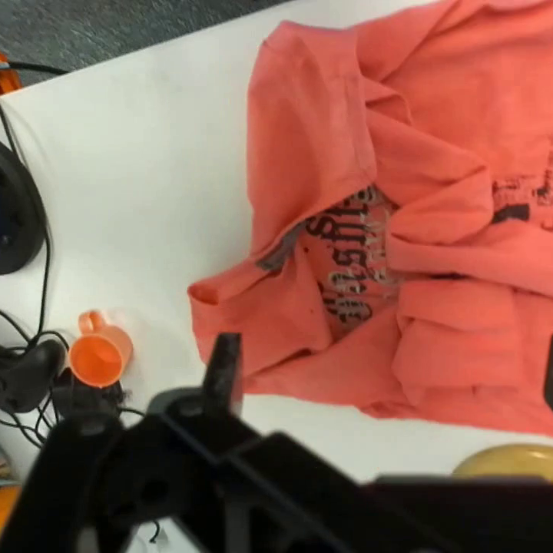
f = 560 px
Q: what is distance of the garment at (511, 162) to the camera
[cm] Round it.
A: 42
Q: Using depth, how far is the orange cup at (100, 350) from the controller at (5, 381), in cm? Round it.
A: 13
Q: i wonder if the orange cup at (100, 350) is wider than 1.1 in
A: Yes
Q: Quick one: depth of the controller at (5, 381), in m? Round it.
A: 0.63
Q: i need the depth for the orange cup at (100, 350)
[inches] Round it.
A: 24
